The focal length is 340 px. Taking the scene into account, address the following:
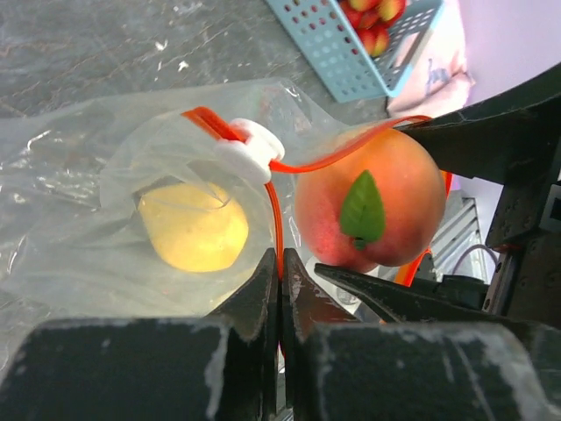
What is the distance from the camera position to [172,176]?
0.317 meters

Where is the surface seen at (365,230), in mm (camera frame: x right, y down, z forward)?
(35, 9, 151)

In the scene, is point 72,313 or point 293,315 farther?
point 72,313

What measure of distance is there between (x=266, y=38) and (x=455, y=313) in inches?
14.16

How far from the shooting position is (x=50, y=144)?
259mm

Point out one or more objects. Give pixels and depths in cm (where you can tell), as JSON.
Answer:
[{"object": "white slider", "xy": [248, 148], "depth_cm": 11.8}, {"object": "zipper", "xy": [275, 218]}, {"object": "bag", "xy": [78, 202], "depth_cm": 27.1}, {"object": "yellow fruit", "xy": [193, 228]}]

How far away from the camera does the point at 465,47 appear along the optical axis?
62.2cm

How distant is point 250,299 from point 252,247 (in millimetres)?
286

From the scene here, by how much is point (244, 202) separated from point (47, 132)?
181 mm

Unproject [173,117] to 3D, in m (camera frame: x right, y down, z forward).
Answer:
(-0.105, -0.085, 0.316)

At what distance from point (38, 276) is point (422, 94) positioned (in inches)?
21.06

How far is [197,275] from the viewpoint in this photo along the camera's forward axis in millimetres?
339

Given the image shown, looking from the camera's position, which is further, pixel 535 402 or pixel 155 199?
pixel 155 199

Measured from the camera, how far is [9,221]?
0.244m

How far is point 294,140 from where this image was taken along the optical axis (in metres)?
0.398

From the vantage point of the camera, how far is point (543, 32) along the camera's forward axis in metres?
0.538

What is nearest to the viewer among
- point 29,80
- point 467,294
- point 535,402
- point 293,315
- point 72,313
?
point 535,402

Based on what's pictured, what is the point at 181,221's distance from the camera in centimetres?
31.5
